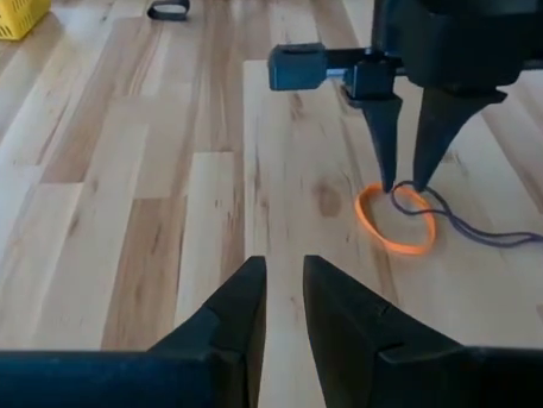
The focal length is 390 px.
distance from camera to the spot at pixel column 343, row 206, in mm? Its depth is about 296 mm.
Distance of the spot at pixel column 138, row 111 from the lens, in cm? Depth: 36.7 cm.
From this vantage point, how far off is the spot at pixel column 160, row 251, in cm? The depth is 26.8 cm.
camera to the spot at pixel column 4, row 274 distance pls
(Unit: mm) About 254 mm from the camera.
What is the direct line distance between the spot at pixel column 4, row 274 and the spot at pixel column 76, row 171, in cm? Straight line: 9.9 cm.
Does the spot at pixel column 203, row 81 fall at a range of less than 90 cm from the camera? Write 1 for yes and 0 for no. 1
